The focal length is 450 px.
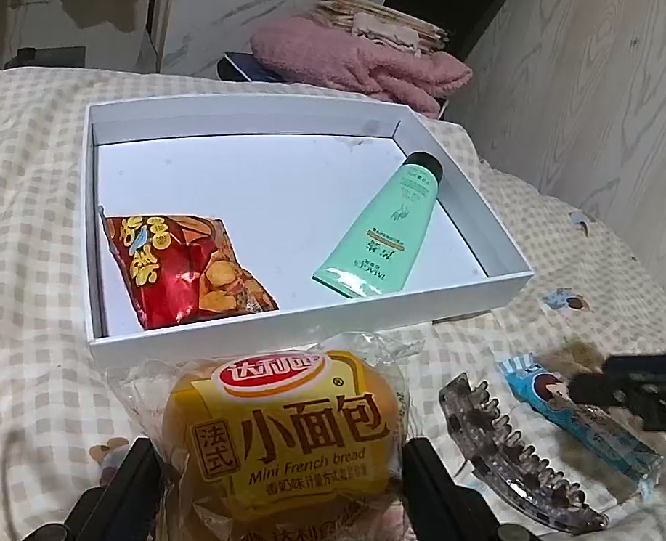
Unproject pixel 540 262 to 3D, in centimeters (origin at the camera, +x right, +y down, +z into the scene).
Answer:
(22.9, -1.4, 45.4)

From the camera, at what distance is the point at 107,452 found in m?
0.150

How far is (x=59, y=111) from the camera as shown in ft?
0.942

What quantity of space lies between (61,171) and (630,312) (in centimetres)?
55.1

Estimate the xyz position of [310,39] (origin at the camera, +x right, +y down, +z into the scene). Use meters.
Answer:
(-0.033, -0.467, 0.814)

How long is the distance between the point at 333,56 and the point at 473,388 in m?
0.694

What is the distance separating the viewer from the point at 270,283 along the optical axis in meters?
0.247

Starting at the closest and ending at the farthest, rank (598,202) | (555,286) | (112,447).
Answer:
(112,447)
(555,286)
(598,202)

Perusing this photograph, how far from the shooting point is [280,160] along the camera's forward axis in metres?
0.319

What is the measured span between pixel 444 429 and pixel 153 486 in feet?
0.575

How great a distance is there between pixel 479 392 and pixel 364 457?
165 mm

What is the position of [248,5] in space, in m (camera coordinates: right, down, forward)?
(-0.224, -0.797, 1.144)

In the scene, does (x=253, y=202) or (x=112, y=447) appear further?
(x=253, y=202)

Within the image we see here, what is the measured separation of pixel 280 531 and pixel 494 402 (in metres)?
0.181

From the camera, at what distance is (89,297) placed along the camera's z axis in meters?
0.175

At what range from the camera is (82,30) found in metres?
1.130

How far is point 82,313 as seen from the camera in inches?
8.17

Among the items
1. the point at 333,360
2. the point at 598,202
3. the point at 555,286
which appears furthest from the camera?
the point at 598,202

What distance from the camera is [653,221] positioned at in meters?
0.593

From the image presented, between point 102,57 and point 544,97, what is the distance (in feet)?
4.278

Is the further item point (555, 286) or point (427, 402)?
point (555, 286)

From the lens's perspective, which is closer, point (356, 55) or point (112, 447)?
point (112, 447)

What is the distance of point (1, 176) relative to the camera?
236 millimetres
